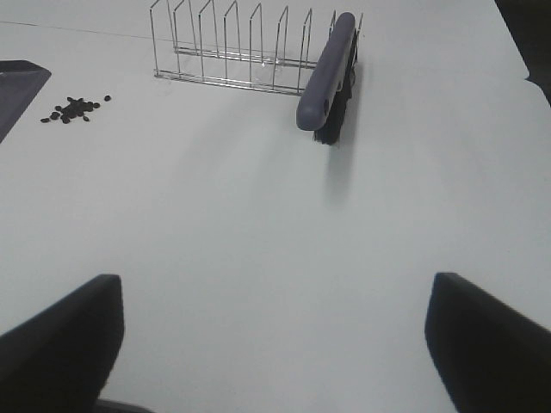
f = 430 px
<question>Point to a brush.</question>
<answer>x=330, y=73</answer>
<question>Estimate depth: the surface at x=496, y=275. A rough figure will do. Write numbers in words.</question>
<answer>Forty-three centimetres.</answer>
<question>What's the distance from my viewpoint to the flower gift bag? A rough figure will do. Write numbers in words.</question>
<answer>Not in this picture.</answer>
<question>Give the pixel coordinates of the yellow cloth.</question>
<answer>Not in the image.</answer>
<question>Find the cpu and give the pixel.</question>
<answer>Not in this picture.</answer>
